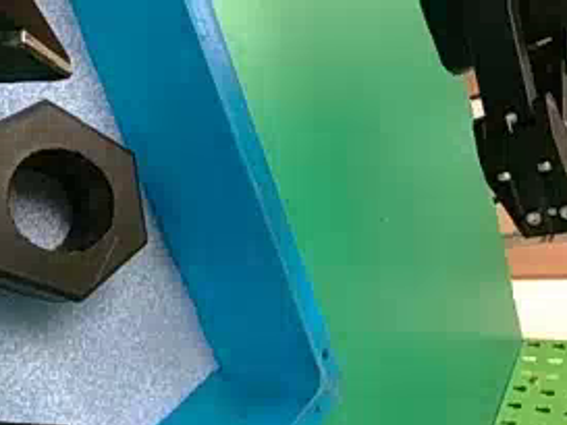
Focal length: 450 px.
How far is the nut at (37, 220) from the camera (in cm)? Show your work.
Real span ≈ 8.4 cm
Edge pixels: (18, 114), (51, 296)
Span in the image = √((51 − 18)² + (296 − 114)²) = 185 px
Distance from the camera = focal length × real span ÷ span in the image = 450 × 8.4 ÷ 185 = 20.4 cm
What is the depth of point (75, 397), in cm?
25.1
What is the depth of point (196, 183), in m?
0.264
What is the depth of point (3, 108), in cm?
23.6
